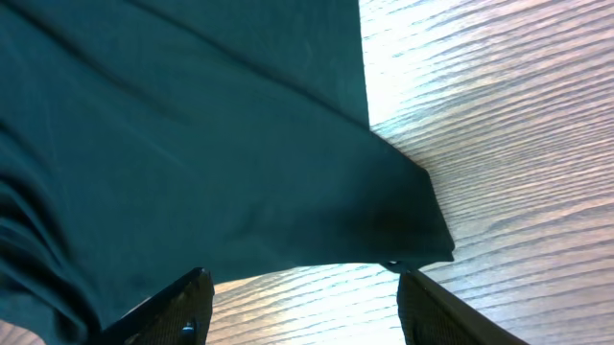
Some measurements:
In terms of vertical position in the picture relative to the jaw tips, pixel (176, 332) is further down.
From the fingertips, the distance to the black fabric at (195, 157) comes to 20 cm.
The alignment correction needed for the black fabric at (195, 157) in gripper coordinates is 9 cm to the left and 3 cm down.
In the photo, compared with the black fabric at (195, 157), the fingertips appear lower.
